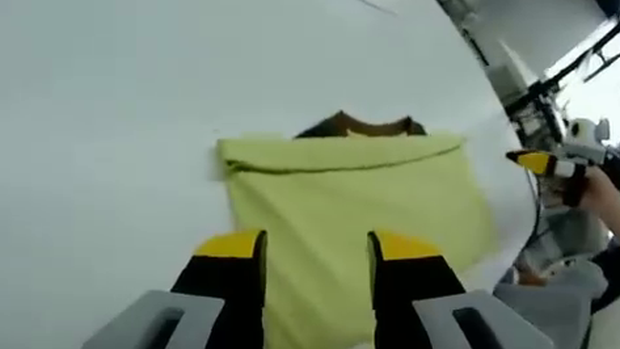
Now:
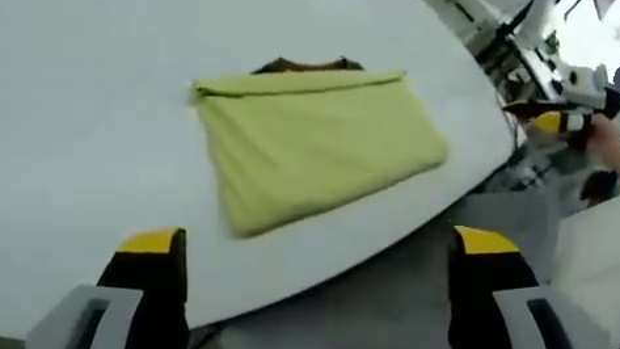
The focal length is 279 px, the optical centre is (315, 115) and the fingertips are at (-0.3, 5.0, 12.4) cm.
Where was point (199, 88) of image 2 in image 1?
[230, 160]
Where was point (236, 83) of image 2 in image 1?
[279, 154]
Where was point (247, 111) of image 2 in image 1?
[292, 194]
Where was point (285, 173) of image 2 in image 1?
[336, 280]
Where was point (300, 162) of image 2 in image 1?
[354, 262]
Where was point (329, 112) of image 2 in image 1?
[387, 193]
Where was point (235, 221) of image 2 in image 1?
out of view
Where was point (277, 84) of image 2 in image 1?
[330, 157]
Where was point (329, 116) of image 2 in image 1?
[387, 198]
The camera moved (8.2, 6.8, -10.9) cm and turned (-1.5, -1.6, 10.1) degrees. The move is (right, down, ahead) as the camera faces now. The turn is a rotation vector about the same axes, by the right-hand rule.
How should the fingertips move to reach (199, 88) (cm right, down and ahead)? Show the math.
Match in image 1: (230, 160)
Lens distortion: small
With the camera's turn undone = (230, 160) rotated by (1.5, 1.6, -10.1) degrees = (247, 166)
Disparity in y = 166 - 88 = 78 px
Pixels from centre = 166 - 115 = 51 px
Depth = (focal length * move down - pixels from centre * move ahead) / disparity = (279 * 6.8 - 51 * (-10.9)) / 78 = (1897.2 - (-555.9)) / 78 = 2453.1 / 78 = 31.4 cm
Right of the camera ~ -13.9 cm
Down from the camera ~ -3.3 cm
From the fingertips = (right, down, depth) - fingertips = (-13.9, -3.3, 31.4) - (-0.3, 5.0, 12.4) = (-13.6, -8.3, 19.0) cm
Would the fingertips close on that exact spot? no
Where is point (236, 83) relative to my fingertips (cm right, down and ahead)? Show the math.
Match in image 1: (279, 154)
Lens distortion: small
With the camera's turn undone = (279, 154) rotated by (1.5, 1.6, -10.1) degrees = (294, 151)
Disparity in y = 151 - 83 = 68 px
Pixels from centre = 151 - 115 = 36 px
Depth = (focal length * move down - pixels from centre * move ahead) / disparity = (279 * 6.8 - 36 * (-10.9)) / 68 = (1897.2 - (-392.4)) / 68 = 2289.6 / 68 = 33.7 cm
Right of the camera ~ -9.8 cm
Down from the camera ~ -4.0 cm
From the fingertips = (right, down, depth) - fingertips = (-9.8, -4.0, 33.7) - (-0.3, 5.0, 12.4) = (-9.5, -9.0, 21.3) cm
Would the fingertips close on that exact spot? no
